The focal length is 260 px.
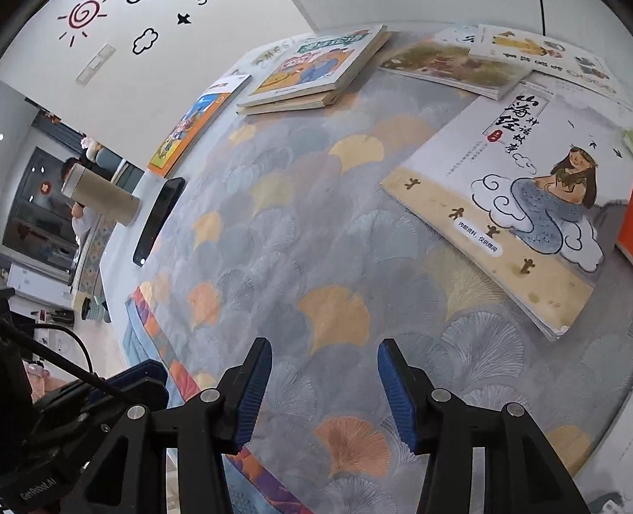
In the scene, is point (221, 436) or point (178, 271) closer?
point (221, 436)

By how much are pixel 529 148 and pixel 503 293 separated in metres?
0.105

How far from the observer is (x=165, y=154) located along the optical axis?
470mm

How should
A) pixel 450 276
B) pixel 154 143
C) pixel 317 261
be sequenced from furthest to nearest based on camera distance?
pixel 154 143
pixel 317 261
pixel 450 276

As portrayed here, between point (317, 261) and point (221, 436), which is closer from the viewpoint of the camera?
point (221, 436)

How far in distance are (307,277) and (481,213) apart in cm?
12.1

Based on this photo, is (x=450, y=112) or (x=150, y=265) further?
(x=150, y=265)

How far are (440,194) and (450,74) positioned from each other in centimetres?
15.1

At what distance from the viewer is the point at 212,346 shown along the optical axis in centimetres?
20.1

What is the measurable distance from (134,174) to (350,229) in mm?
1562

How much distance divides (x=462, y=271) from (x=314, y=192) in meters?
0.126

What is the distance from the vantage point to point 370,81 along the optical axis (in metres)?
0.234

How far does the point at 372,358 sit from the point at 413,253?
0.067 meters

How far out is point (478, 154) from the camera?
14.6 cm

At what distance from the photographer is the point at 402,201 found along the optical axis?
0.165 metres

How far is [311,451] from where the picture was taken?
0.434 ft

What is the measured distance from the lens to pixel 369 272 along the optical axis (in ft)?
0.525

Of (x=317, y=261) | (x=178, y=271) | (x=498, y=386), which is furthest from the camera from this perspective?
(x=178, y=271)

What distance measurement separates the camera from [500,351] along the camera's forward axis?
0.349 feet

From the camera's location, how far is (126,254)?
416 mm

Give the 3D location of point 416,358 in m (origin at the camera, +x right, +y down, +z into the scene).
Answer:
(0.054, 0.054, 0.128)

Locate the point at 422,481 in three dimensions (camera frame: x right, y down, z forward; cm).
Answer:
(5.8, 12.2, 9.7)

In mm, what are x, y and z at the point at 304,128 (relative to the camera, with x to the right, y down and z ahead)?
(-13, -133, 249)
